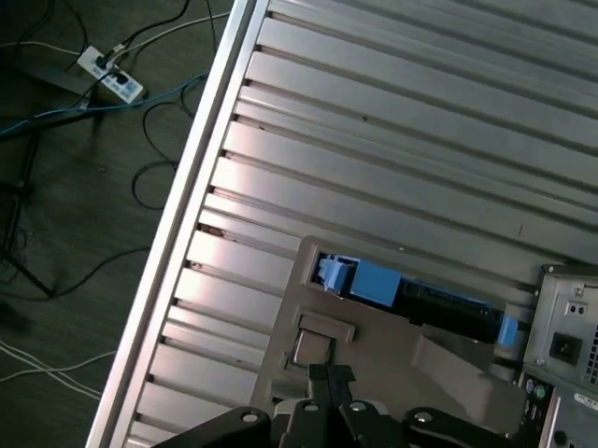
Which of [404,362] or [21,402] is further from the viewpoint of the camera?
[21,402]

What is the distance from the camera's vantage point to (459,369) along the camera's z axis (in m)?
0.272

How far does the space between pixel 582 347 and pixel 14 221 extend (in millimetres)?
1407

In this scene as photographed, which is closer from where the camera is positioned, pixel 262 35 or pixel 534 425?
pixel 534 425

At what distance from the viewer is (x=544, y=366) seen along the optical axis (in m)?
0.348

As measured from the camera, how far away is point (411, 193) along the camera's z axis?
1.254 ft

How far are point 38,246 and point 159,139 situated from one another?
0.508 metres

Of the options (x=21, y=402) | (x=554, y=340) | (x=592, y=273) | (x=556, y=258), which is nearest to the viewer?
(x=592, y=273)

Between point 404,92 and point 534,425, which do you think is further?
point 404,92

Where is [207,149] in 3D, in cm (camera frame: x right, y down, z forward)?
(-9.1, -8.0, 38.0)

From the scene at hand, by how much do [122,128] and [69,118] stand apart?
153mm

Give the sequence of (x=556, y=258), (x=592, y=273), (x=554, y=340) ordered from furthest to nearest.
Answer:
(x=556, y=258)
(x=554, y=340)
(x=592, y=273)

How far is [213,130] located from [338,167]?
0.444 feet

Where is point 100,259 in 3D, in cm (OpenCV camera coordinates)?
(-61.5, 10.0, 115.4)

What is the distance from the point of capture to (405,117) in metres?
0.387

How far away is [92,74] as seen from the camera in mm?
1172

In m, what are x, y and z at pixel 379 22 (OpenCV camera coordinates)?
(0.089, -0.220, 0.393)

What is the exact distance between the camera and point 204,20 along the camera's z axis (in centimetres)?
120.1

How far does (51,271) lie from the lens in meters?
1.153

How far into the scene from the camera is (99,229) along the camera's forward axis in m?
1.160

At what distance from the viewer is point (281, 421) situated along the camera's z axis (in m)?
0.107

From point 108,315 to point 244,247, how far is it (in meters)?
0.968

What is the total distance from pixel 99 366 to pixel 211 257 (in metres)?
1.011
